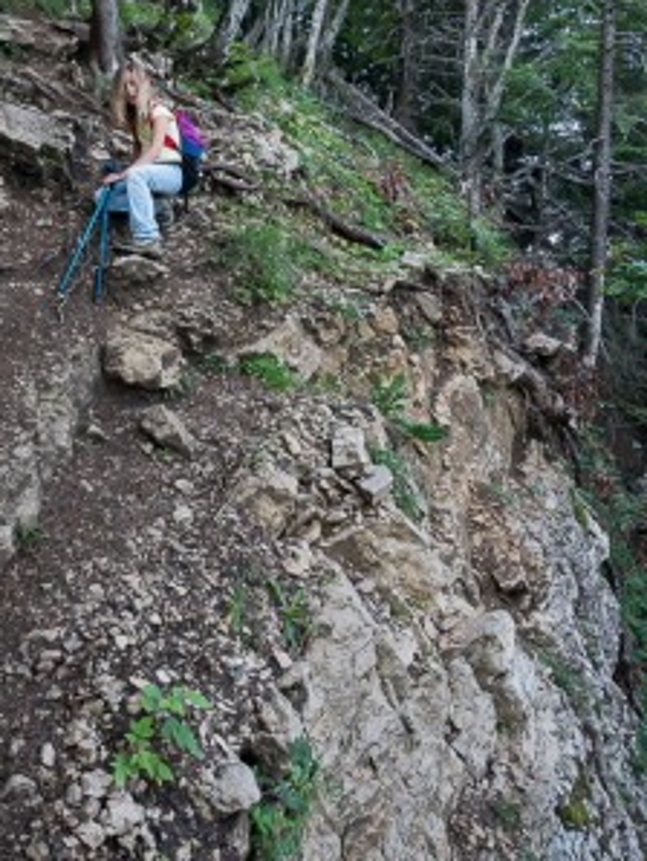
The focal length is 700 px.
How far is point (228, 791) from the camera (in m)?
2.637
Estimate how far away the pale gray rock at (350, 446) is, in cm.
440.6
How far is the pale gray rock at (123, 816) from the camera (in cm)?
237.7
